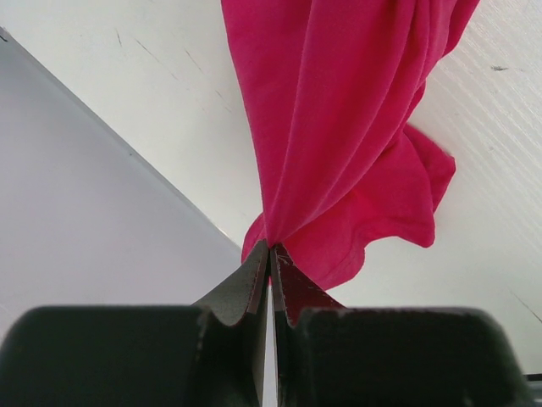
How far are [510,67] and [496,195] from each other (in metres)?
0.087

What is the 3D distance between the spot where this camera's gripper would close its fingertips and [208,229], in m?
0.322

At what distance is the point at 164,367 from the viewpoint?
0.030 m

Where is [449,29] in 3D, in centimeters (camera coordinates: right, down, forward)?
(9.6, -9.7, 17.8)

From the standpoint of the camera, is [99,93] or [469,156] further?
[99,93]

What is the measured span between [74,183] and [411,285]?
0.391m

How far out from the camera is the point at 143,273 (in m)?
0.395

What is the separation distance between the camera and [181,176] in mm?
363

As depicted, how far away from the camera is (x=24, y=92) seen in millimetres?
404

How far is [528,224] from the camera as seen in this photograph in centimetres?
23.3

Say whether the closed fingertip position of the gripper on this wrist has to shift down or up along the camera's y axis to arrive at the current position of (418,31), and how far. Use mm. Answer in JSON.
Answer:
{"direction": "up", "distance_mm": 103}

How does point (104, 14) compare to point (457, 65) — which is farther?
point (104, 14)

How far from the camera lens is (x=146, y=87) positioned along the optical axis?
30.8cm

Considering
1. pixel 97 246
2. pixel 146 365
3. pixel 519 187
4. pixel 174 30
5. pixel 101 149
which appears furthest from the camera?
pixel 101 149

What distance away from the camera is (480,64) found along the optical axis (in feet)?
0.624

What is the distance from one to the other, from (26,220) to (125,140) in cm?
13.3

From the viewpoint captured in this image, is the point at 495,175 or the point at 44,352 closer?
the point at 44,352

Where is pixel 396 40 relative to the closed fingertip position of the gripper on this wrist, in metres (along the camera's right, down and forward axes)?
(0.060, -0.096, 0.004)

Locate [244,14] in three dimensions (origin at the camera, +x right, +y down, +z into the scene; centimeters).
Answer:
(-1.8, -12.6, 21.4)

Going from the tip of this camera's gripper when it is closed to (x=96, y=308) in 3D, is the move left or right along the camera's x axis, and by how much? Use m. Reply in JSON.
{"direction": "left", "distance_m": 0.016}

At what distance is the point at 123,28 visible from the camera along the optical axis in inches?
10.99

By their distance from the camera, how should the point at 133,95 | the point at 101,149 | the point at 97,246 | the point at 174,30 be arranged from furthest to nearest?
the point at 101,149 > the point at 97,246 > the point at 133,95 > the point at 174,30

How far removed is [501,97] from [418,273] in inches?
6.51

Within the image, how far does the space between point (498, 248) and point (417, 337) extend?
276 millimetres

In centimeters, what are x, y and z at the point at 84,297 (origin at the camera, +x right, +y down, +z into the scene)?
(-19.9, 9.3, 34.8)

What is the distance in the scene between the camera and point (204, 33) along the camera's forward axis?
0.824 feet

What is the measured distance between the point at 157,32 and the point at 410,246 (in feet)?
0.910
